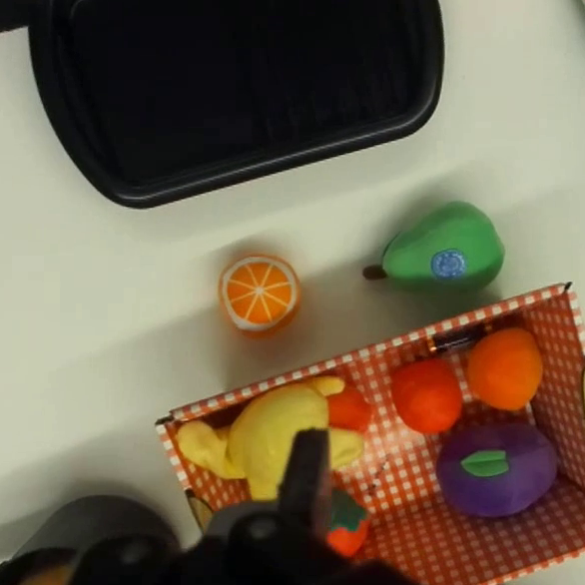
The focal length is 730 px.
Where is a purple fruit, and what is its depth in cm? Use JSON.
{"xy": [497, 469], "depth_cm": 49.6}
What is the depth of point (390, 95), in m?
0.50
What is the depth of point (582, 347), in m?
0.46
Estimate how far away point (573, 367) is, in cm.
47.3
